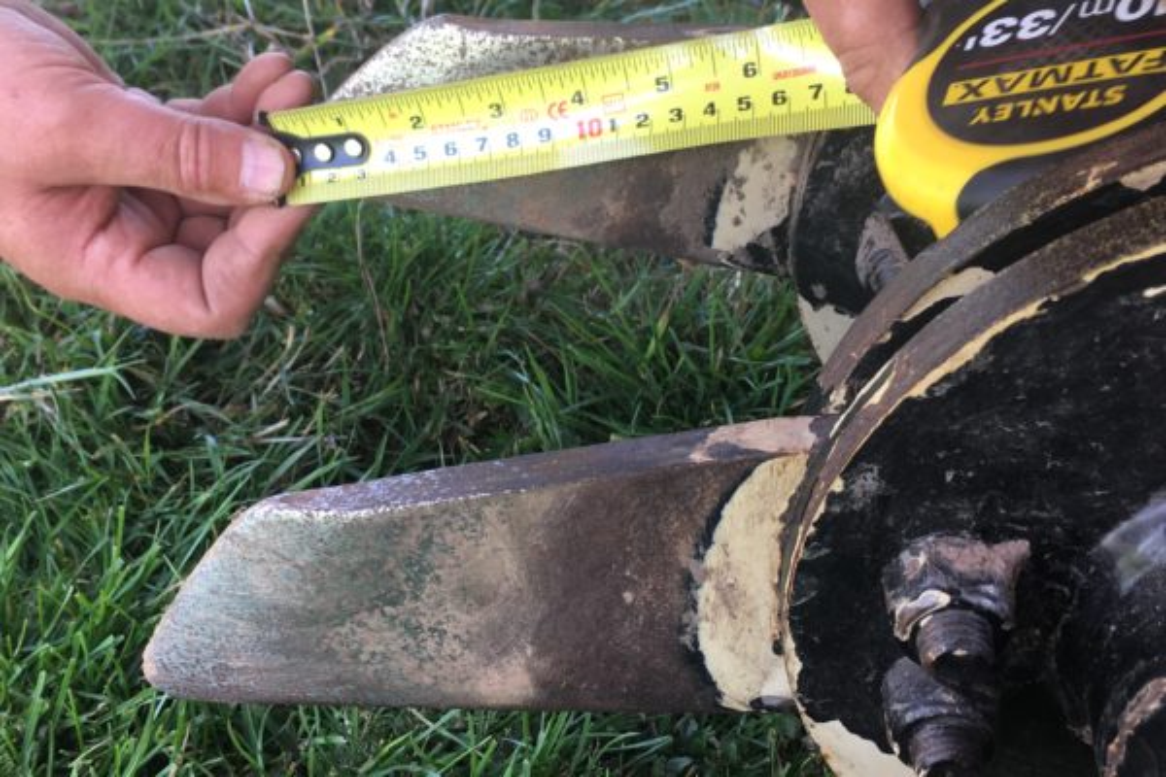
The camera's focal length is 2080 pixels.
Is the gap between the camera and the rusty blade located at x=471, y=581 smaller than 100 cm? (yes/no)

Yes

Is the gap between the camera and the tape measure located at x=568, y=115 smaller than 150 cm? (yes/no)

Yes

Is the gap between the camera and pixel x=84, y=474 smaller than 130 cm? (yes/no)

Yes

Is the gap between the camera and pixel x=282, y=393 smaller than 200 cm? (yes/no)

Yes

